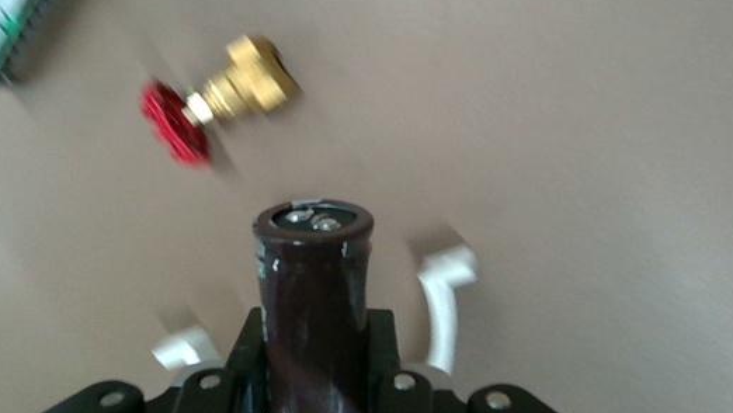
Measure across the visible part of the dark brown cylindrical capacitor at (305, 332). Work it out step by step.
True size ≈ 2.6 cm
Opposite edges: (263, 332), (367, 332)
Size in pixels = 367 - 263 = 104 px
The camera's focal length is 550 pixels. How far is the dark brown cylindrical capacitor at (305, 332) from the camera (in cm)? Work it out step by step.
Depth = focal length * true size / size in pixels = 550 * 2.6 / 104 = 13.8 cm
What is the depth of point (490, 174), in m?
0.29
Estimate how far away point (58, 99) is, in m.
0.34
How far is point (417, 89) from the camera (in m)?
0.29
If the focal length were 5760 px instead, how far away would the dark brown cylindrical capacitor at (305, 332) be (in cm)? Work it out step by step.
Depth = focal length * true size / size in pixels = 5760 * 2.6 / 104 = 144.0 cm
